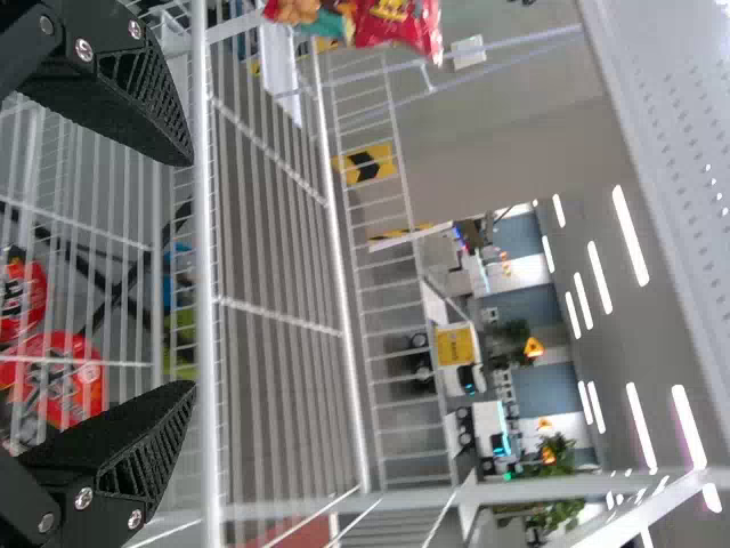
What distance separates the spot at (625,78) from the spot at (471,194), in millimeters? 1635 mm
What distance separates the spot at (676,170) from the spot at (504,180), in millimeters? 1611 mm
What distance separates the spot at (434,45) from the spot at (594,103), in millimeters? 1234 mm
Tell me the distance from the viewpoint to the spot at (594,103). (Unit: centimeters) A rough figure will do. 154 cm
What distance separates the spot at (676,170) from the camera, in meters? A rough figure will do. 0.45 m
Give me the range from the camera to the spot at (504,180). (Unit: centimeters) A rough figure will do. 201 cm
